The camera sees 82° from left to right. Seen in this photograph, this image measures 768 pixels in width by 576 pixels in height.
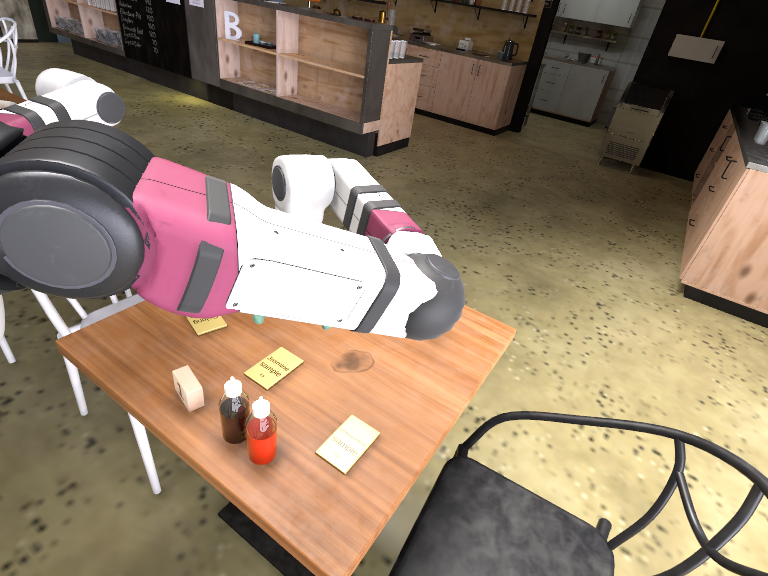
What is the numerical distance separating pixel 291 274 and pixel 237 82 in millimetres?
5379

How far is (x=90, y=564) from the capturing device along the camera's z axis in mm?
1238

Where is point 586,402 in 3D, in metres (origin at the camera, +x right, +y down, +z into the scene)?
(0.942, 0.532, 2.039)

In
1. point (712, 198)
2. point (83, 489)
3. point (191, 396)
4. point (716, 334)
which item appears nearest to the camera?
point (191, 396)

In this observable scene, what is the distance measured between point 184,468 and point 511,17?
655.8cm

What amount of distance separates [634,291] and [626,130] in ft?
10.494

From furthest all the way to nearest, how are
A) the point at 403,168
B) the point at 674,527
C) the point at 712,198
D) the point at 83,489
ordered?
the point at 403,168 > the point at 712,198 > the point at 674,527 > the point at 83,489

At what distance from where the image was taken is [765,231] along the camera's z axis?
2620 millimetres

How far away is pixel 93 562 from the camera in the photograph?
124.3 cm

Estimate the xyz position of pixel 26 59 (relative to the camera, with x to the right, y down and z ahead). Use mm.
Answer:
(-4947, -3162, 6067)

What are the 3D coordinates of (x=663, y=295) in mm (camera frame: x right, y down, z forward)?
(1904, 51, 2987)

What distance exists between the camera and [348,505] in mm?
709

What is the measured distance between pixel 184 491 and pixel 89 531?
0.266 metres

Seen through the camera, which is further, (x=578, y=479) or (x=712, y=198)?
(x=712, y=198)

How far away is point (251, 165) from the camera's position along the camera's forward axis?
3932 millimetres

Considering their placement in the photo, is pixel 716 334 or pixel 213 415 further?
pixel 716 334

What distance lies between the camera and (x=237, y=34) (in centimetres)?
471.8

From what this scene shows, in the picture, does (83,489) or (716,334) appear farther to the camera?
(716,334)

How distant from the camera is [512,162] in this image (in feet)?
16.888

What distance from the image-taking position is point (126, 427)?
1.608m

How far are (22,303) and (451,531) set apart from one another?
220.3 cm

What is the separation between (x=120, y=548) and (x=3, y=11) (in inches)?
346.79

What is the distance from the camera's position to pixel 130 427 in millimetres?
1610
